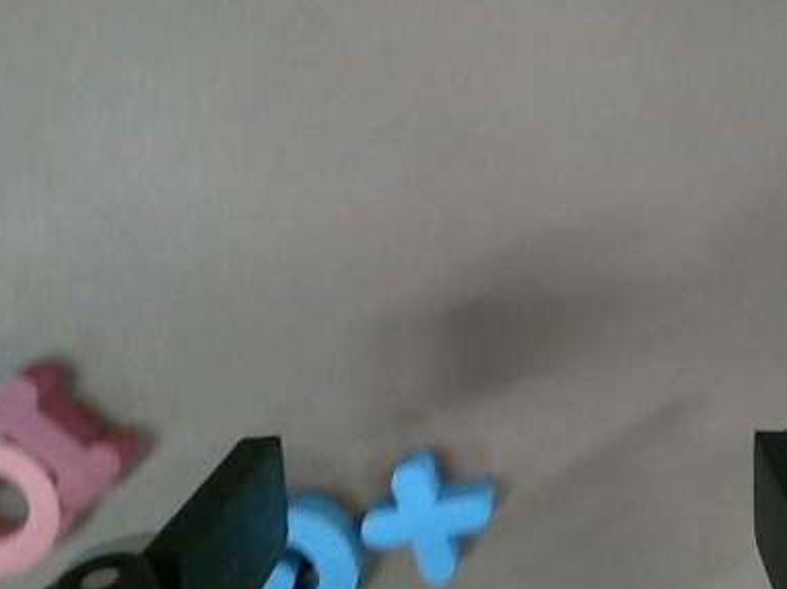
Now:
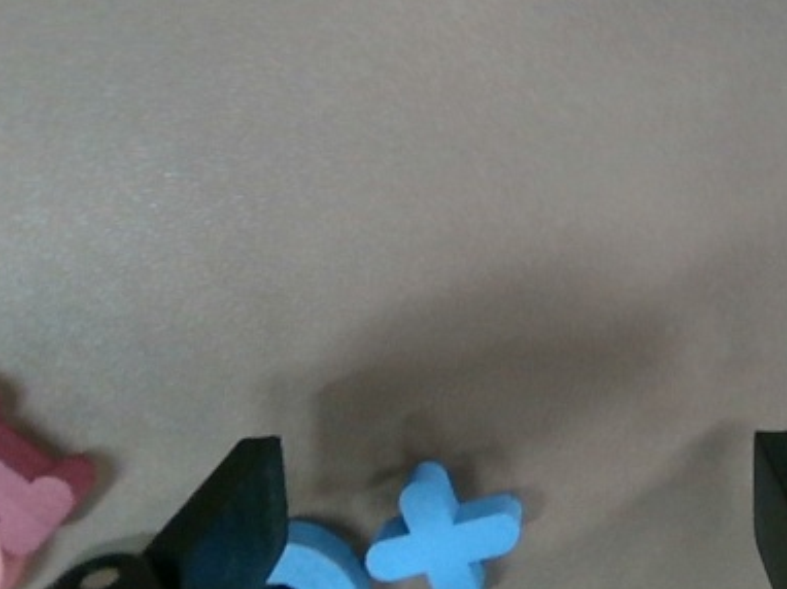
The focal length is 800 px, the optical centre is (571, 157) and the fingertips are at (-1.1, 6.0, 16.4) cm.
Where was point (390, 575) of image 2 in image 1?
[379, 545]
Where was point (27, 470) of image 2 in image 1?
[82, 437]
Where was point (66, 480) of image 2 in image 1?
[114, 448]
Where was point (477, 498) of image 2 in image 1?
[457, 479]
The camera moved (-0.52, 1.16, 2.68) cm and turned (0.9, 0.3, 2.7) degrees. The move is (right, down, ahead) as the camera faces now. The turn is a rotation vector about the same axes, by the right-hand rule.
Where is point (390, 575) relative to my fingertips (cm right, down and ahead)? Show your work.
In image 1: (379, 545)
Lens distortion: small
Corrected for the turn = (379, 545) rotated by (-0.9, -0.3, -2.7) degrees = (392, 570)
Parallax in y = 570 − 575 = -5 px, too small to triangulate
Estimated depth ≈ 15.1 cm
Right of the camera = (x − centre x) × depth / focal length = (390 − 571) × 15.1 / 800 = -3.4 cm
Down from the camera = (y − centre y) × depth / focal length = (575 − 157) × 15.1 / 800 = 7.9 cm
From the fingertips = (right, down, depth) − fingertips = (-3.4, 7.9, 15.1) − (-1.1, 6.0, 16.4) = (-2.3, 1.9, -1.3) cm
If I closed now, would that point be between the fingertips? no
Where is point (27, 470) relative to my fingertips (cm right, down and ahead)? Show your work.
In image 1: (82, 437)
Lens distortion: small
Corrected for the turn = (82, 437) rotated by (-0.9, -0.3, -2.7) degrees = (88, 475)
Parallax in x = 88 − 27 = 61 px
Pixels from centre = 88 − 571 = -483 px
Depth = (focal length × move right − pixels from centre × move ahead) / parallax = (800 × (-0.52) − (-483) × 2.68) / 61 = (-416 − (-1294.44)) / 61 = 878.44 / 61 = 14.4 cm
Right of the camera ≈ -10.0 cm
Down from the camera ≈ 5.7 cm
From the fingertips = (right, down, depth) − fingertips = (-10.0, 5.7, 14.4) − (-1.1, 6.0, 16.4) = (-8.9, -0.3, -2.0) cm
If I closed now, would that point be between the fingertips? no
